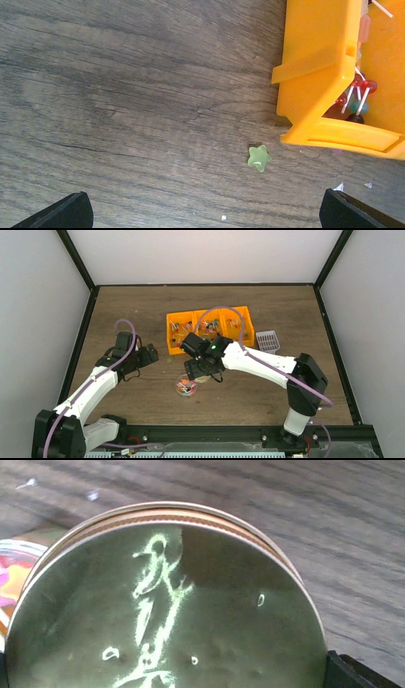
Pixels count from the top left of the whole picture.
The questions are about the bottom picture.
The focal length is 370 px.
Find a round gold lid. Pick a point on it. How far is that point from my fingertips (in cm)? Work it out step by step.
Where the fingertips would meet: pixel (164, 677), depth ≈ 9.5 cm
Round gold lid: pixel (165, 639), depth ≈ 8.8 cm
Ahead = object depth − fingertip depth = 8.8 − 9.5 = -0.7 cm
Right of the fingertips ≈ 0.0 cm
Down from the fingertips ≈ -1.2 cm
Total distance = √(ahead² + right² + down²) = √((-0.7)² + 0.0² + (-1.2)²) = 1.4 cm
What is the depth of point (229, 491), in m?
0.185
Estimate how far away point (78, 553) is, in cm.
8.3
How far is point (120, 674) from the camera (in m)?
0.090
